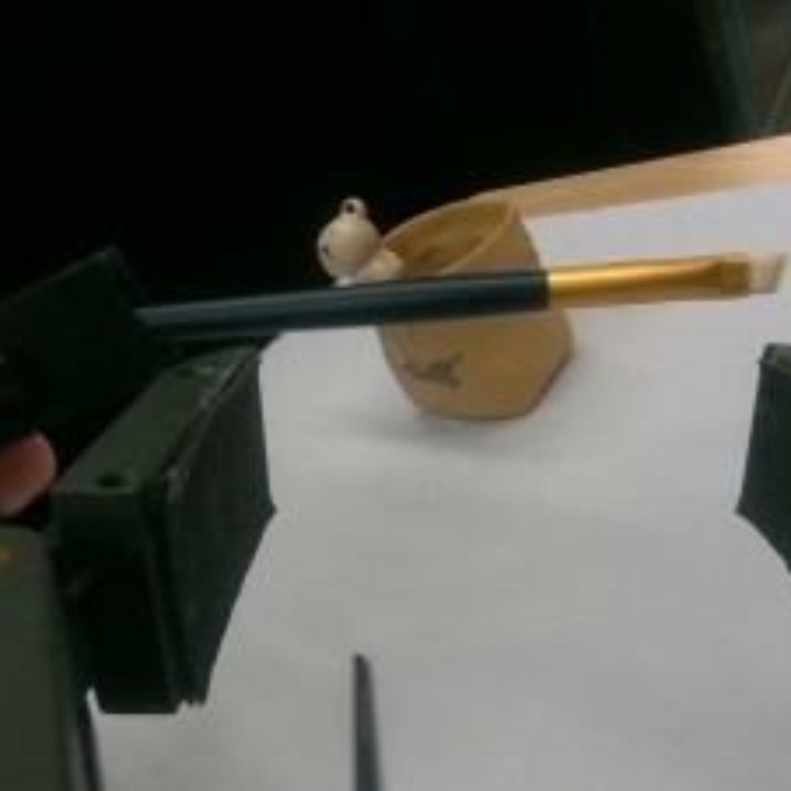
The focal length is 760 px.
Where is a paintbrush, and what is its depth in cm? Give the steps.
Position in the image: (726, 274)
Endpoints: (142, 321), (780, 272)
Size in pixels = √((780 − 142)² + (321 − 272)²) = 640 px
Actual size ≈ 11.4 cm
Distance = focal length × actual size / size in pixels = 760 × 11.4 / 640 = 13.5 cm
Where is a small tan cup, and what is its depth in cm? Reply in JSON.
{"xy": [474, 365], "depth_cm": 31.7}
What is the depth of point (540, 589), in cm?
25.2
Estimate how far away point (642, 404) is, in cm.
30.1
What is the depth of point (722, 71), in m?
1.418
